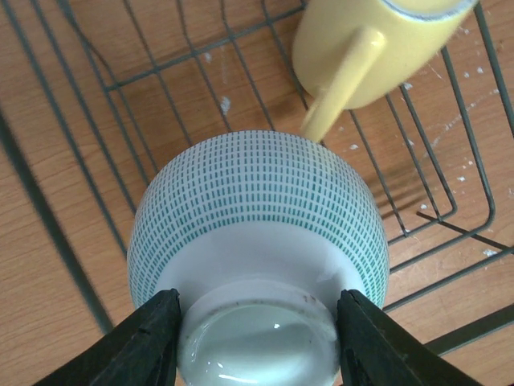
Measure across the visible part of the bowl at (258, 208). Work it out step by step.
Real size ≈ 9.4 cm
Edge pixels: (128, 258), (388, 258)
Size in pixels = 388 − 128 = 260 px
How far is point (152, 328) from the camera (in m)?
0.07
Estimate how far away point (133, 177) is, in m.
0.24
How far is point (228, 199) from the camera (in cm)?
9.5
